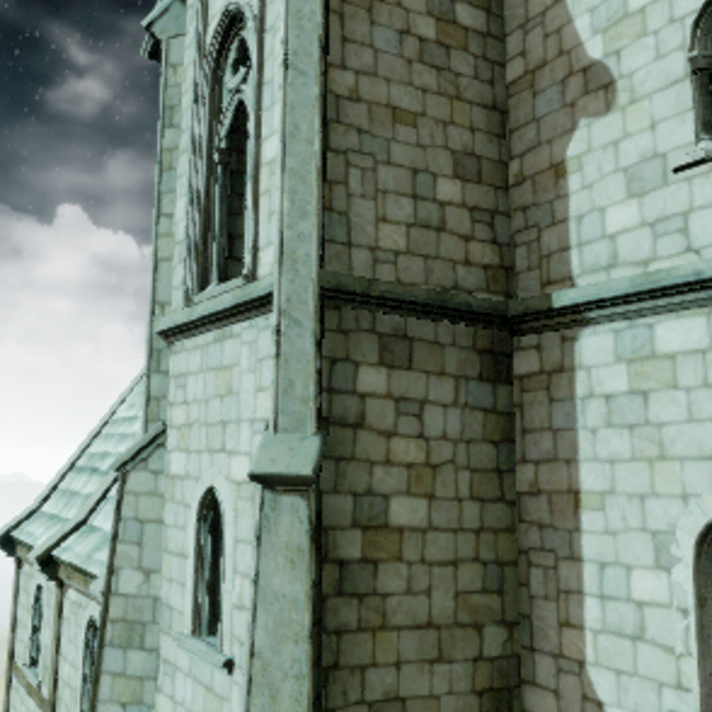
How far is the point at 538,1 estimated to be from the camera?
10.3m

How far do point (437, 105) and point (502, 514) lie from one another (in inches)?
200

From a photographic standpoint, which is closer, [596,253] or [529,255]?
[596,253]

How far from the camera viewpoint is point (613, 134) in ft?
30.3

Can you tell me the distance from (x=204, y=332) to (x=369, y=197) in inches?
118

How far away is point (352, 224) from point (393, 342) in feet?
4.70

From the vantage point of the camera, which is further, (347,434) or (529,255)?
(529,255)

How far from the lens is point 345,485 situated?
841 centimetres

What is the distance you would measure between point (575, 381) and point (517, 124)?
3.50m

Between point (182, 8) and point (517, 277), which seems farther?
point (182, 8)

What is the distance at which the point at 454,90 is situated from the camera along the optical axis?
1007cm

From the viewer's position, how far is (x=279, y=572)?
761cm

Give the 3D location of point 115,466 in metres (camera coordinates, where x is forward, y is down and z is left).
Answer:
(11.11, 1.62, 3.60)

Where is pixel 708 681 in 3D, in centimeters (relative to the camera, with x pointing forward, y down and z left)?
(794, 303, -321)

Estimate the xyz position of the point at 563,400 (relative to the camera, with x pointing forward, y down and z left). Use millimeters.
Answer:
(9465, 500, -2318)

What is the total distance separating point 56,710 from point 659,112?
47.3 feet

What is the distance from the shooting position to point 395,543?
28.6ft

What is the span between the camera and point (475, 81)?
33.9ft

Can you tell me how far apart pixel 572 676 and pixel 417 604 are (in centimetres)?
185

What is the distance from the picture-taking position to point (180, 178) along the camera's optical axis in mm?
11584

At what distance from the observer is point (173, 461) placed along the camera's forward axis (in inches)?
427

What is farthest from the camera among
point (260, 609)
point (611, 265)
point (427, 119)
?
point (427, 119)

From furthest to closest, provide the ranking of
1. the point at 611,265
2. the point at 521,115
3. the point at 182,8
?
the point at 182,8
the point at 521,115
the point at 611,265
